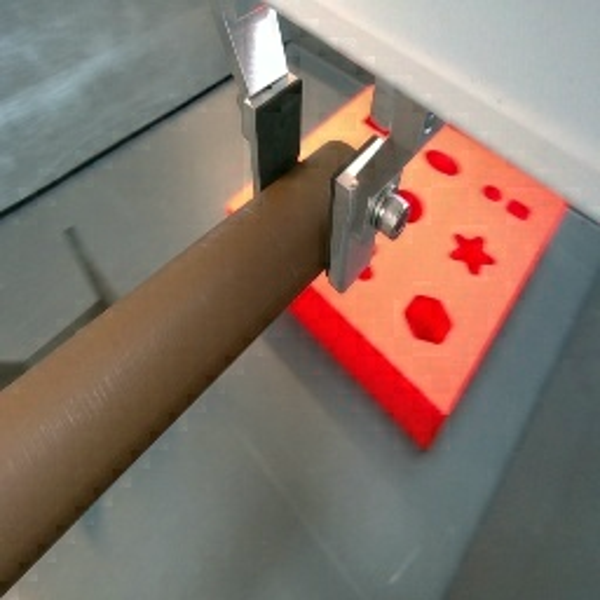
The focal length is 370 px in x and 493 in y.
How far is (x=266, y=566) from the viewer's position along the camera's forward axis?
245mm

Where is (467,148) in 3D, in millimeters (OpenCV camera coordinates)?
(180, -117, 375)

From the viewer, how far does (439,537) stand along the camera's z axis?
25.1cm

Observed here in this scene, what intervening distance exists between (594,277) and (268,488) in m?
0.350

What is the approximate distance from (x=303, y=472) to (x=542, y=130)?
248 mm

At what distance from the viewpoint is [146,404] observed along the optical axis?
10.6cm

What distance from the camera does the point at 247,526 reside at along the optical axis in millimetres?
257

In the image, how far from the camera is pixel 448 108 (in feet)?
0.224

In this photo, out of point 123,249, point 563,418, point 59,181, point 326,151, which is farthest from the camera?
point 59,181

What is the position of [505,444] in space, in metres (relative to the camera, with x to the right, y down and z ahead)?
(0.164, 0.084, 0.281)

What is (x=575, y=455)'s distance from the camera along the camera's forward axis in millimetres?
242

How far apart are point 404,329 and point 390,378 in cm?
2.9

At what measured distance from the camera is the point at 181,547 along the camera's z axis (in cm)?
25.1

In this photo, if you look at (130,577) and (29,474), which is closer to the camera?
(29,474)

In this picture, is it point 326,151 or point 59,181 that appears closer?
point 326,151

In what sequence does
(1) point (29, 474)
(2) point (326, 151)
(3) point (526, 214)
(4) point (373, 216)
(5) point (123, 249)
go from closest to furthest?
(1) point (29, 474) → (4) point (373, 216) → (2) point (326, 151) → (3) point (526, 214) → (5) point (123, 249)

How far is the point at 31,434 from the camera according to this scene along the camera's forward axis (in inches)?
3.69

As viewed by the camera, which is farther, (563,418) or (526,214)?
(526,214)

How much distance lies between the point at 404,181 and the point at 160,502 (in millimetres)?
296

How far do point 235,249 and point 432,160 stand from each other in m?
0.305

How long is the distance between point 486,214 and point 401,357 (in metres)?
0.149

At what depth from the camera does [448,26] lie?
0.205 feet

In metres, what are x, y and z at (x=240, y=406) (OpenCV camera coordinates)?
(-0.043, 0.066, 0.300)
